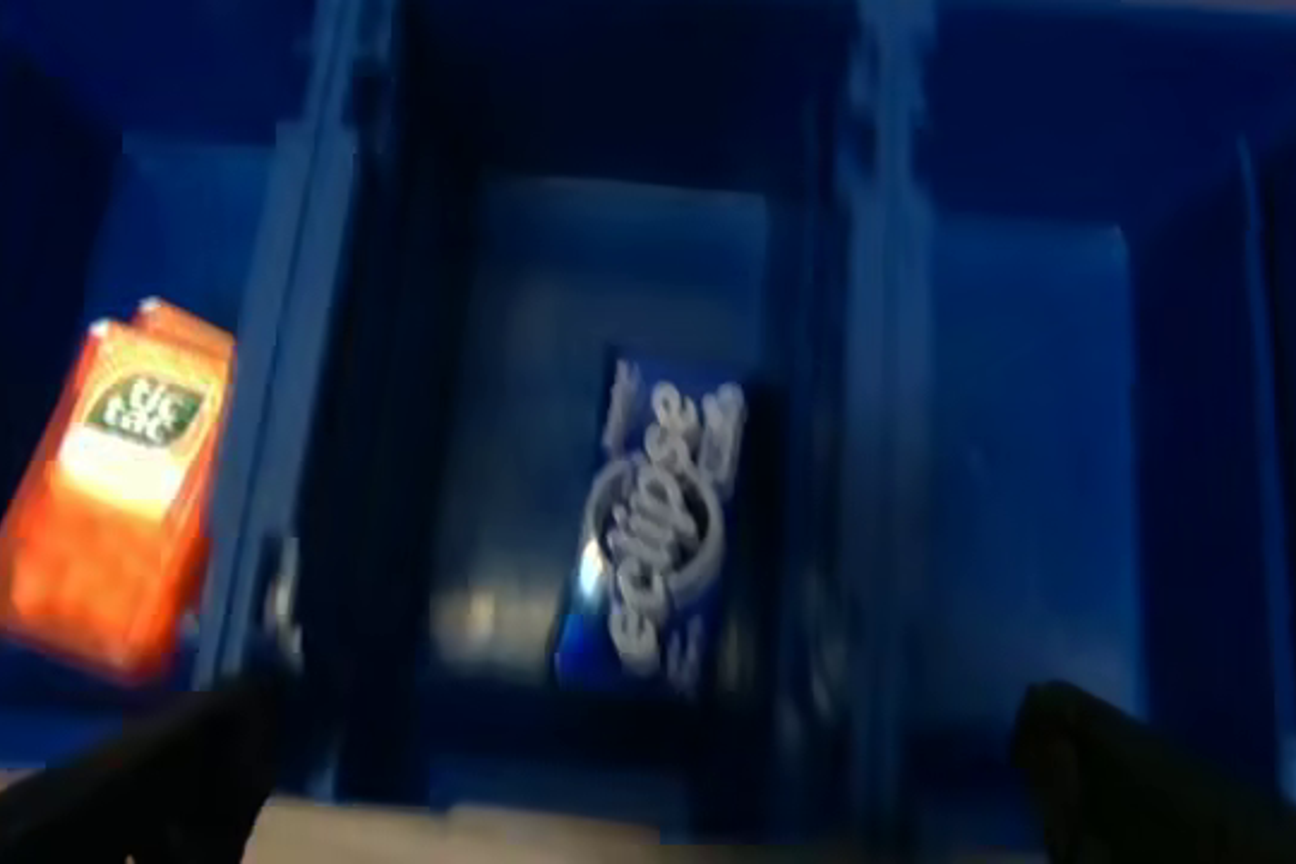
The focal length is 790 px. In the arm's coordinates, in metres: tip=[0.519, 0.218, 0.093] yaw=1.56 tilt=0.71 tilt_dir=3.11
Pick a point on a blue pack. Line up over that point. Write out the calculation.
Blue pack: pixel (656, 517)
Spot straight below the gripper: (651, 652)
Error right in the image: about 0.001 m
Error up in the image: about 0.030 m
Image right, in the arm's axes = (cos(yaw), sin(yaw)) = (cos(1.56), sin(1.56)) = (0.011, 1.000)
Image up, in the arm's axes = (-sin(yaw), cos(yaw)) = (-1.000, 0.011)
Move = error right * image right + error up * image up = 0.001 * (0.011, 1.000) + 0.030 * (-1.000, 0.011) = (-0.030, 0.001) m
New position = tip + move = (0.519, 0.218) + (-0.030, 0.001) = (0.489, 0.219) m
Distance to move = sqrt((-0.030)^2 + 0.001^2) = 0.030 m
Already lined up (within 0.02 m)? 0.030 >= 0.02, so no
